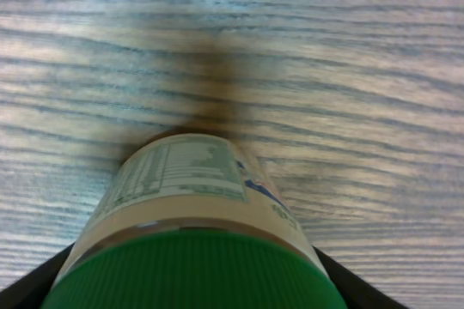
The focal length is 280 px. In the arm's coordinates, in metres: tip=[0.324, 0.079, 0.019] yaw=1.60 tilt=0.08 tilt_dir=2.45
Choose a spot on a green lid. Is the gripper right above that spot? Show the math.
Green lid: at (188, 269)
Going straight down, the gripper lands at: (193, 212)
Gap right in the image ~ -0.004 m
Gap up in the image ~ 0.030 m (measured parallel to the ground, though from here the point appears below the landing spot)
Image right, in the arm's axes = (cos(yaw), sin(yaw)) = (cos(1.60), sin(1.60)) = (-0.029, 1.000)
Image up, in the arm's axes = (-sin(yaw), cos(yaw)) = (-1.000, -0.029)
Move = gap right * image right + gap up * image up = -0.004 * (-0.029, 1.000) + 0.030 * (-1.000, -0.029) = (-0.030, -0.005) m
Target = tip + move = (0.324, 0.079) + (-0.030, -0.005) = (0.294, 0.074) m
Length of the move = sqrt((-0.030)**2 + (-0.005)**2) = 0.030 m
Lined up (within 0.02 m)? 0.030 >= 0.02, so no
